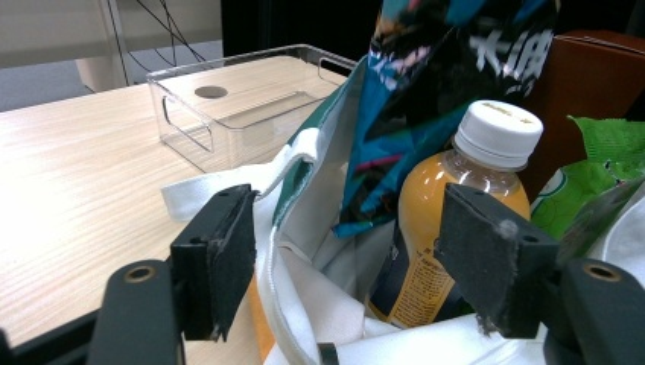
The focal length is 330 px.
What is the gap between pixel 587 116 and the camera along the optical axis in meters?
0.180

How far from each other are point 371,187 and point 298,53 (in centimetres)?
38.2

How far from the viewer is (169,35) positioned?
1.538 m

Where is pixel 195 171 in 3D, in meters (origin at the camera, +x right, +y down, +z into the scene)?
(-0.134, -0.013, 0.347)

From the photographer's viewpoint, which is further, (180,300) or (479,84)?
(479,84)

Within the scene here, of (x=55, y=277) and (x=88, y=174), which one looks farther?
(x=88, y=174)

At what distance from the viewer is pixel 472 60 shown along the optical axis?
16.5 cm

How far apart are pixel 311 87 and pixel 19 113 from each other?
1.309ft

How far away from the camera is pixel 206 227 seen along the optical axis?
75 mm

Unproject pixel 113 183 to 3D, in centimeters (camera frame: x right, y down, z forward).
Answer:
(-20.2, 0.0, 31.6)

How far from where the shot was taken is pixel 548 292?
0.064m

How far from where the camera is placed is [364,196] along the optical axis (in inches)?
8.06

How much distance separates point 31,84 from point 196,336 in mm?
2341

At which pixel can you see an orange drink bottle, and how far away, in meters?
(423, 213), 0.155 meters

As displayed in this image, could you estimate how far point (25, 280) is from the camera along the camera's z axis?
22.7 cm

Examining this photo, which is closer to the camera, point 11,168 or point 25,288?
point 25,288

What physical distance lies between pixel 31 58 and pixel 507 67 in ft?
5.389

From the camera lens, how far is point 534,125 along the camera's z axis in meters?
0.132
